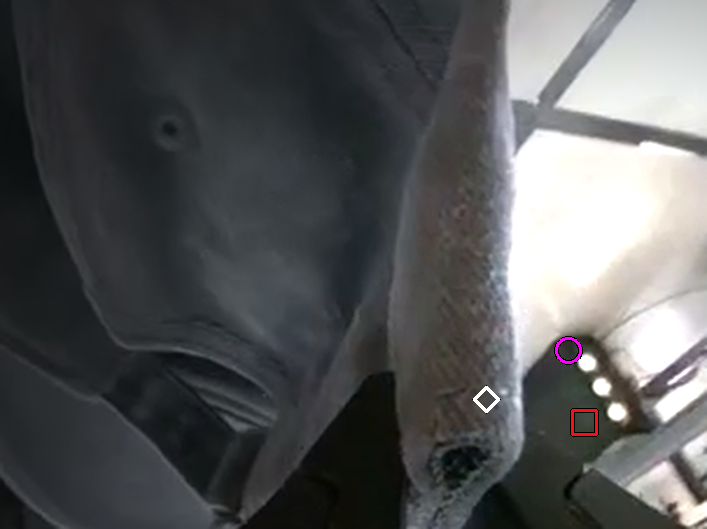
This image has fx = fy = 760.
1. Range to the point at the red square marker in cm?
291 centimeters
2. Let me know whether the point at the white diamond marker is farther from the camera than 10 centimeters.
No
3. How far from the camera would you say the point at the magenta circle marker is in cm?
298 centimeters
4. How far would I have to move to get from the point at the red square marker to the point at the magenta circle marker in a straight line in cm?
28 centimeters
